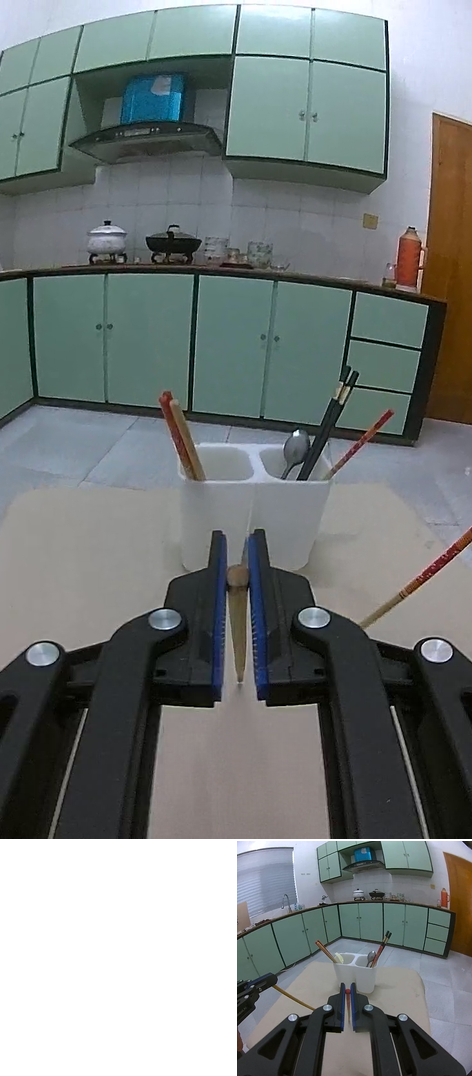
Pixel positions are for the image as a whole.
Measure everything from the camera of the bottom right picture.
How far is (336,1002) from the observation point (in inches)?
3.50

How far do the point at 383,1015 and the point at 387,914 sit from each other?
1.796 metres

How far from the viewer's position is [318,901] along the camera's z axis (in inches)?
85.73

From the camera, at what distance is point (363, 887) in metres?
2.073

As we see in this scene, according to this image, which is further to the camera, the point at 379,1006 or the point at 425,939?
the point at 425,939

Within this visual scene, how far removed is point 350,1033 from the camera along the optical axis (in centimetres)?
26.1

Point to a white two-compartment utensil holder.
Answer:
(356,975)

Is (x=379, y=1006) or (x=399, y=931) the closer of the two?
(x=379, y=1006)

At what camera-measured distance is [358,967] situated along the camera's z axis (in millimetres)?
342

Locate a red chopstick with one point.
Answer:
[348, 1004]

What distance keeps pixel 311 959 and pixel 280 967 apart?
1.684ft

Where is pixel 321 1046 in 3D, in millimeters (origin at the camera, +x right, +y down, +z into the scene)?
(-17, 50, 46)

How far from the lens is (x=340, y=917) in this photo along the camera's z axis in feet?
7.067

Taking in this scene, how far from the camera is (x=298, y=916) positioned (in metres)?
1.367

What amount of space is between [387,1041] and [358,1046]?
0.255 meters

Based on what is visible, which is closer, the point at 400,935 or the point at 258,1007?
the point at 258,1007

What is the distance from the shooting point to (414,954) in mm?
1597

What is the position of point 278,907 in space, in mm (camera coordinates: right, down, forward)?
(-1329, -912, 1475)

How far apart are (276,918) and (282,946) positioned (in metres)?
0.401
